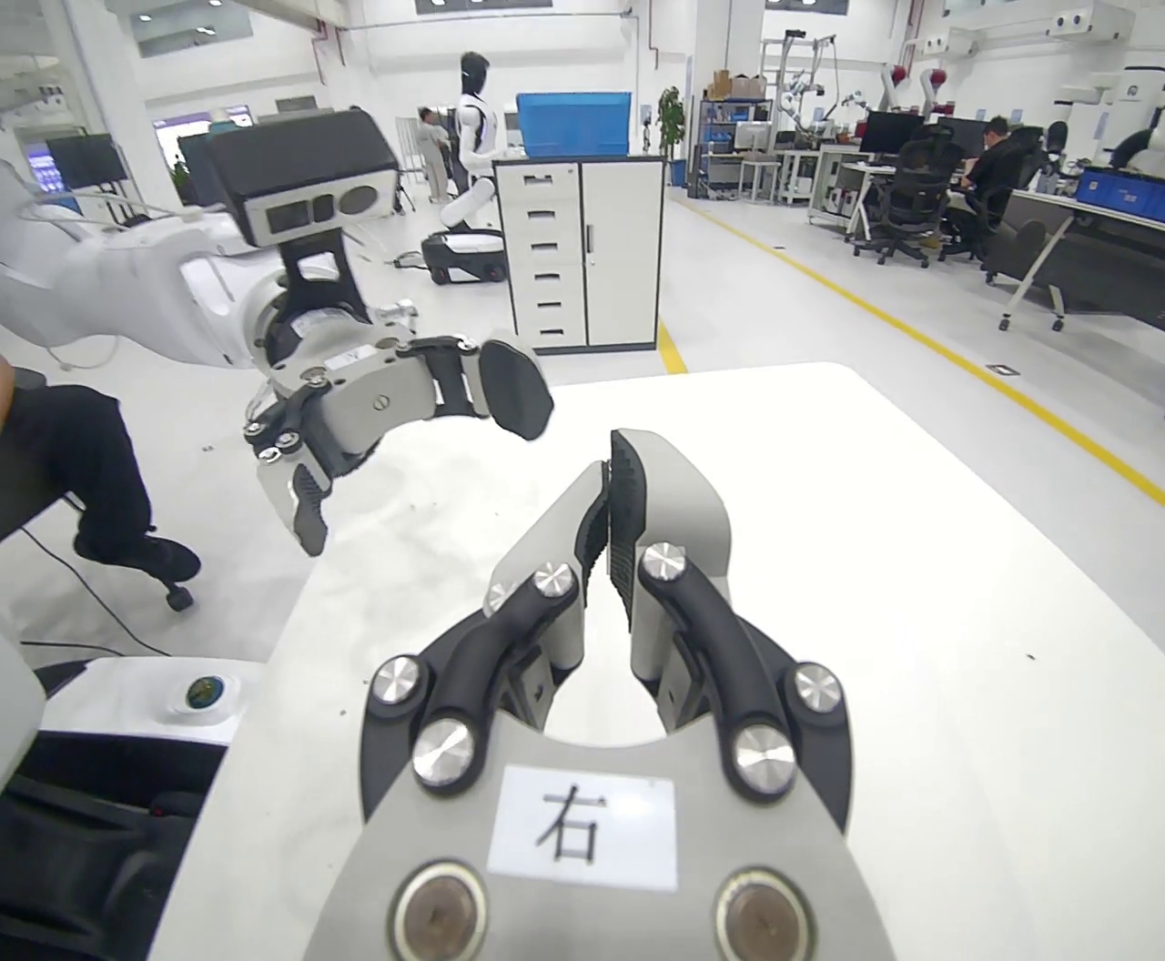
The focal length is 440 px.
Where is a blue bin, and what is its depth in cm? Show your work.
Location: (572, 123)
Edge pixels: (519, 126), (629, 122)
Apparent size = sqrt((629 - 519)**2 + (126 - 122)**2) = 110 px
Physical size ~ 49.5 cm
Depth = focal length * physical size / apparent size = 440 * 49.5 / 110 = 198.0 cm
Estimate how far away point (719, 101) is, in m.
5.19
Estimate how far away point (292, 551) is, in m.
1.35
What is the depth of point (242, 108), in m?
5.02
